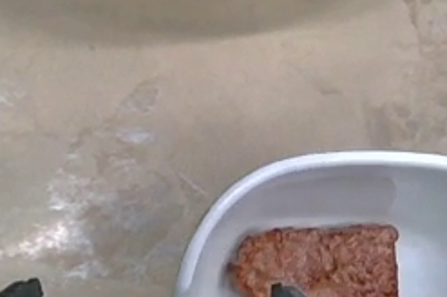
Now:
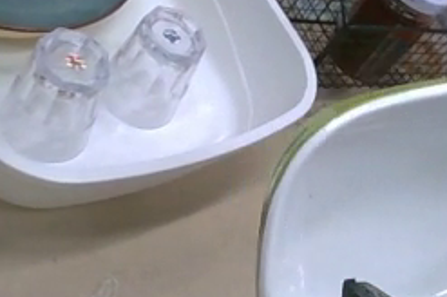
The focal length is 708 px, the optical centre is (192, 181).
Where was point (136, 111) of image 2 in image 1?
out of view
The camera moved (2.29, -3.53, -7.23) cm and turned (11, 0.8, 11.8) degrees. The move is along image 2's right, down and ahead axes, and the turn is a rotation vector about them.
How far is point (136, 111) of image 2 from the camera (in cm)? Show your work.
In image 1: out of view, so can't triangulate
Depth by eye: about 51.0 cm
